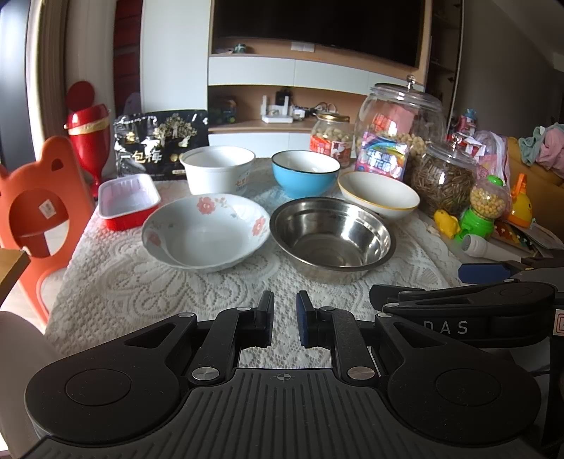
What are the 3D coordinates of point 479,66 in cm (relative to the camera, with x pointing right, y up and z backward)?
(222.6, 188.0, -190.0)

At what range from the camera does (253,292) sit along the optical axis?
1.041 feet

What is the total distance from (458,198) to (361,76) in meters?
1.63

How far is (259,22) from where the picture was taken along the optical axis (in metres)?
1.38

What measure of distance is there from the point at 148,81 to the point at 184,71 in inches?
9.66

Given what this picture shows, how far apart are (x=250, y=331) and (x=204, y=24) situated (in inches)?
71.68

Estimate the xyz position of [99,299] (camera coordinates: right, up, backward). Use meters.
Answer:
(-0.237, -0.086, -0.273)

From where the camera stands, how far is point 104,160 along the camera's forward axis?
126.0 cm

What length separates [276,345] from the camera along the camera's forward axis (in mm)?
259

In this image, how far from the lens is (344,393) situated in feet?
0.17

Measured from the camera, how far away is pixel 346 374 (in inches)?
2.38

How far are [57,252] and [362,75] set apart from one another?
206.2 cm

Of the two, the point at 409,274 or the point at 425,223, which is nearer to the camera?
the point at 409,274

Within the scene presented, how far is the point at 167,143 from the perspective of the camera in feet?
1.74

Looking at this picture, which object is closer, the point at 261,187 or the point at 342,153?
the point at 261,187

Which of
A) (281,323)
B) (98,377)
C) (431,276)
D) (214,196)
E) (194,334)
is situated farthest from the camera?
(214,196)

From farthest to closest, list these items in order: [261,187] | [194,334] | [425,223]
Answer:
[261,187] > [425,223] > [194,334]

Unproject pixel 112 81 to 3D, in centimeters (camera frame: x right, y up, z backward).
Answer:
(-113.4, 101.4, -127.2)

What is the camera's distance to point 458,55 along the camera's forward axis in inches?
64.46

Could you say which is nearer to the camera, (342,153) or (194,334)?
(194,334)

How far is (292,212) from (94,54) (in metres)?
1.69

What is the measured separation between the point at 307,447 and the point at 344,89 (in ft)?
6.67

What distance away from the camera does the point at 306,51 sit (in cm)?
162.4
